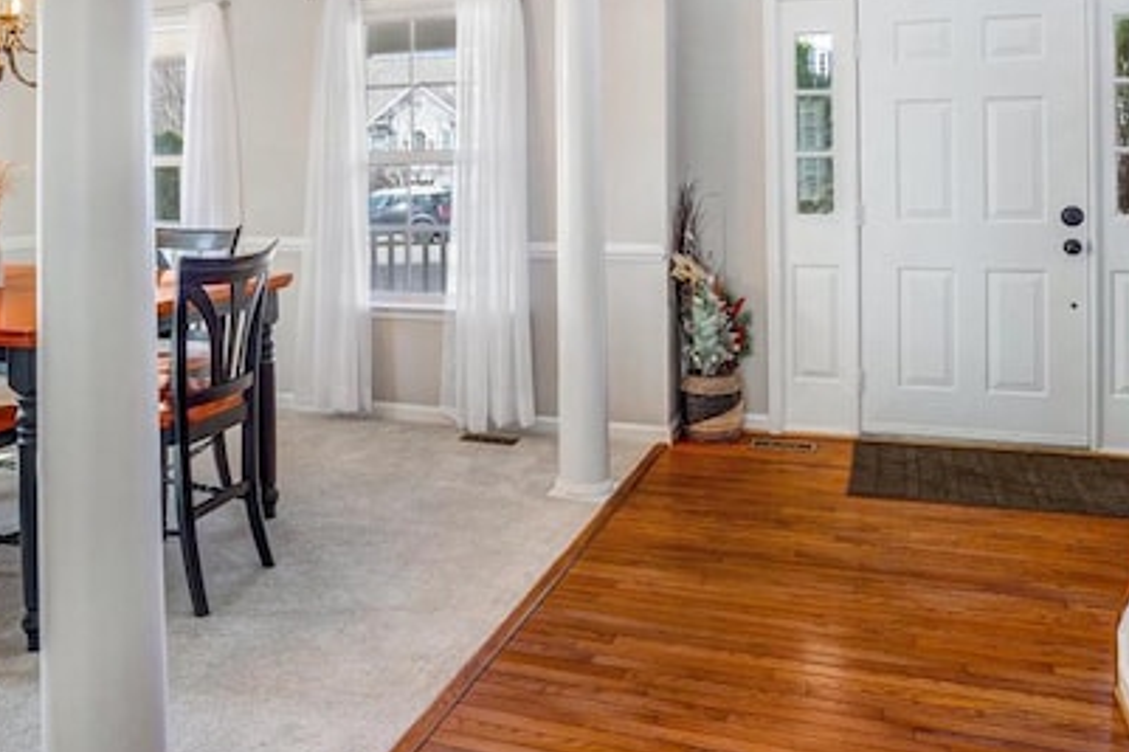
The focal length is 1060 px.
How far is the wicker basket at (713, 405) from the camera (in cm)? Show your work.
Edges: (713, 374), (713, 441)
True size ≈ 30.8 cm
Apparent size = 441 − 374 = 67 px
Depth = focal length × true size / apparent size = 1060 × 30.8 / 67 = 487.3 cm
